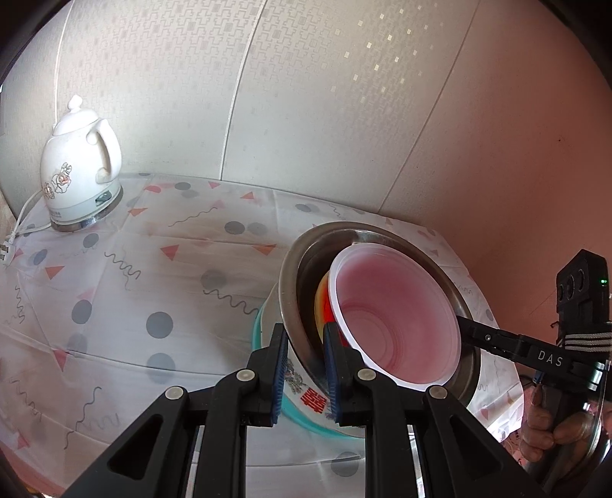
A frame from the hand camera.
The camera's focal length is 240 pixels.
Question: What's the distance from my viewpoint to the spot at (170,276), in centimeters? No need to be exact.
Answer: 24 cm

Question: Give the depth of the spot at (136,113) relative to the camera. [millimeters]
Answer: 262 mm

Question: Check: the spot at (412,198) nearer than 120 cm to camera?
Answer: yep

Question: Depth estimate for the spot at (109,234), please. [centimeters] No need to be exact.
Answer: 24 cm

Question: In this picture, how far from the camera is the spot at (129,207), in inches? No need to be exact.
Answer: 11 in

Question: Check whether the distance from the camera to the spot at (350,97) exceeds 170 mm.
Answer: yep

